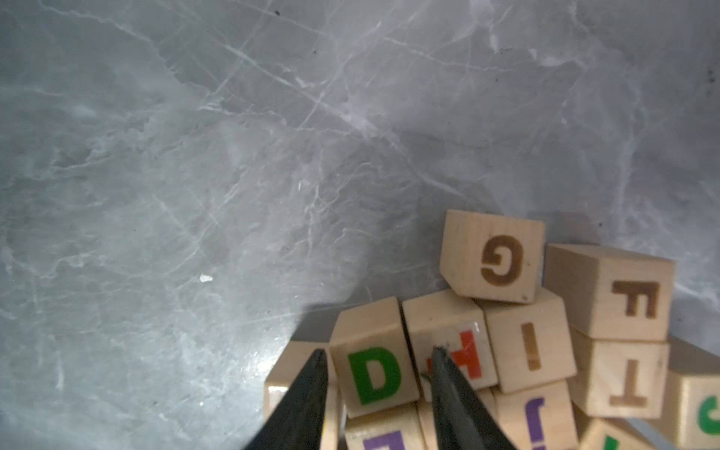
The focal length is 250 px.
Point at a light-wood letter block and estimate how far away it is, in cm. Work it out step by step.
Pixel: (491, 255)
Opposite edges: (486, 298), (497, 215)
Span in the image = sqrt((497 - 486)^2 + (298 - 215)^2) = 84 px
Real span: about 2.9 cm
Depth = focal length * real span / span in the image = 250 * 2.9 / 84 = 8.6 cm
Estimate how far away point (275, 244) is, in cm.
12.2
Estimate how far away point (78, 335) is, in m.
0.125
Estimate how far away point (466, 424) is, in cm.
6.3
